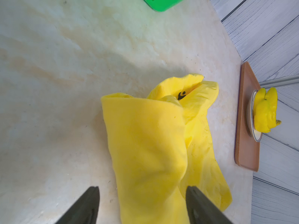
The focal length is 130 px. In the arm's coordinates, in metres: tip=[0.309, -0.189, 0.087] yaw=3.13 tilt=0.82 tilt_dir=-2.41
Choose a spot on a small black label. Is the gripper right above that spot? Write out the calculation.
Small black label: at (181, 95)
Going straight down, the gripper lands at: (99, 161)
Gap right in the picture ≈ 0.140 m
Gap up in the picture ≈ 0.089 m
Picture right, in the arm's axes = (cos(yaw), sin(yaw)) = (cos(3.13), sin(3.13)) = (-1.000, 0.012)
Picture up, in the arm's axes = (-sin(yaw), cos(yaw)) = (-0.012, -1.000)
Move = gap right * picture right + gap up * picture up = 0.140 * (-1.000, 0.012) + 0.089 * (-0.012, -1.000) = (-0.141, -0.087) m
Target = tip + move = (0.309, -0.189) + (-0.141, -0.087) = (0.168, -0.276) m
Length of the move = sqrt((-0.141)^2 + (-0.087)^2) = 0.166 m
Lined up (within 0.02 m)? 0.166 >= 0.02, so no
